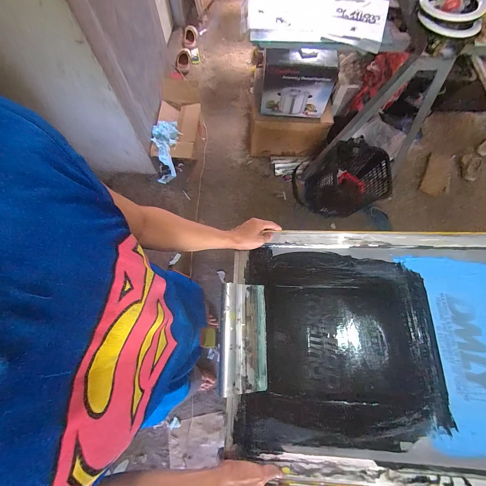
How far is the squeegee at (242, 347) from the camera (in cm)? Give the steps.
Edge pixels: (241, 284), (243, 394)
Physical size ≈ 25.5 cm
Apparent size = √((243 - 241)² + (394 - 284)²) = 110 px
Focal length ≈ 230 px
Distance = focal length × physical size / apparent size = 230 × 25.5 / 110 = 53.3 cm
